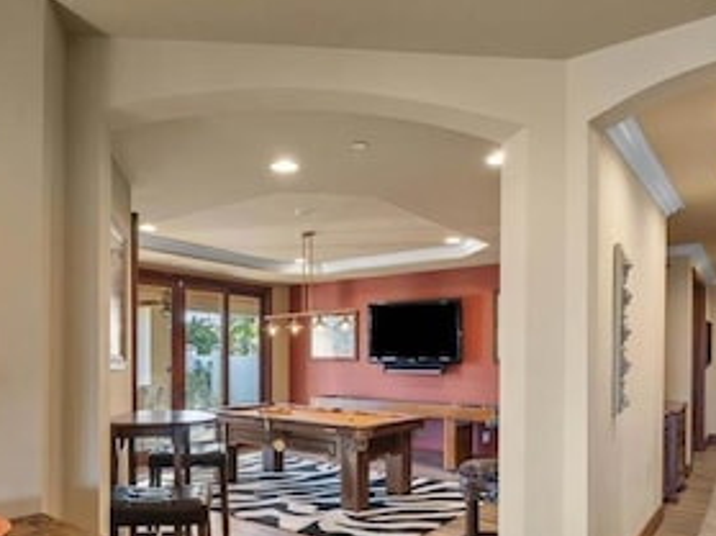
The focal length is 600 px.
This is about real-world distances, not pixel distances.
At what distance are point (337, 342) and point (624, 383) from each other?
6.03 m

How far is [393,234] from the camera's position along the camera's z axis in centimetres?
701

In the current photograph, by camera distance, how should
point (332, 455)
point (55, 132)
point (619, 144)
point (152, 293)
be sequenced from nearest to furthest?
point (55, 132) → point (619, 144) → point (332, 455) → point (152, 293)

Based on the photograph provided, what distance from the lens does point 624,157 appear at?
141 inches

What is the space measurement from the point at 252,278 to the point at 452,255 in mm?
2930

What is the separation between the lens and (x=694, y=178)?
4.47 m

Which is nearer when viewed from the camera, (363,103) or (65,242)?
(65,242)

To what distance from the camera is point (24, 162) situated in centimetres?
206

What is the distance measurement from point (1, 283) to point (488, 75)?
6.92 feet

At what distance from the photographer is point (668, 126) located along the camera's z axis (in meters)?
3.54

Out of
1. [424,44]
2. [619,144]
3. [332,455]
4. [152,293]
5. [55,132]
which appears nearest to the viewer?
[55,132]

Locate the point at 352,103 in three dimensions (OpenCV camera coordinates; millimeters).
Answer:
(-50, -673, 2778)

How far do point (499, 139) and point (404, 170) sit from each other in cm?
121

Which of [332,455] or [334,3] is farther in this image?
[332,455]

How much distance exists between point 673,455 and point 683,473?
1007 millimetres

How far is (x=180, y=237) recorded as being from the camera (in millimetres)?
6869

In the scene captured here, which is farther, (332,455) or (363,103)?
(332,455)

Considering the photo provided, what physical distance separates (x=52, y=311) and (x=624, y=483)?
3.21 m

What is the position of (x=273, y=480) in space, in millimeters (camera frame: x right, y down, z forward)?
(-938, 2321, 6133)

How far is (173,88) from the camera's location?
8.29ft

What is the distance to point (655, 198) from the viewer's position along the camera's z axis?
14.9 ft

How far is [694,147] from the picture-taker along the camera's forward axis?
387 centimetres

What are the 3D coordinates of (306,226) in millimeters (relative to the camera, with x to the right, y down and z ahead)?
(-582, -356, 6366)
